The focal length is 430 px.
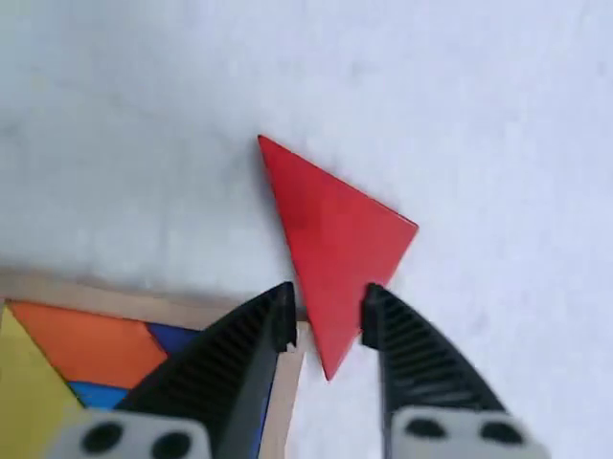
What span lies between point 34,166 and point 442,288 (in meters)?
0.16

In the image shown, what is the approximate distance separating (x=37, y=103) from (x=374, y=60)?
12.6cm

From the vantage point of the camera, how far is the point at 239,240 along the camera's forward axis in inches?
6.70

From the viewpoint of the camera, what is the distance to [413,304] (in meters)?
0.18

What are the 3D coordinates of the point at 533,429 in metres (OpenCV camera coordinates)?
(0.094, 0.087, 0.188)

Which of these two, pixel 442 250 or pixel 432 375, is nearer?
pixel 432 375

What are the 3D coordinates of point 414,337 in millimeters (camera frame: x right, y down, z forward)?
(23, 26, 105)

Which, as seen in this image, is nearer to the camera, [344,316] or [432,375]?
[432,375]

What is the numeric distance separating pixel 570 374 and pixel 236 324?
0.15 metres

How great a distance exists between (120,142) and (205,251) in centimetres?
5.1

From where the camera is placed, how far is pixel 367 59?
16.6 cm

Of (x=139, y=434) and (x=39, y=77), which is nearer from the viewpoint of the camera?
(x=139, y=434)

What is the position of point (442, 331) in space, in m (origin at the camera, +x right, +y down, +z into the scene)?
(0.052, 0.042, 0.180)

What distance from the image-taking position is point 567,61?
0.563 feet

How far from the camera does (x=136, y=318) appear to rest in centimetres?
16.2

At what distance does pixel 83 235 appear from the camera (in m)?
0.17

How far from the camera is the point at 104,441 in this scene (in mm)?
72

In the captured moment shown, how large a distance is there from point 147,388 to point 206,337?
0.02 meters

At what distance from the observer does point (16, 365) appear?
16.1 cm

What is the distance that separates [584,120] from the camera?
0.573 ft

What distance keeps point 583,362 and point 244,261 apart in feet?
0.49
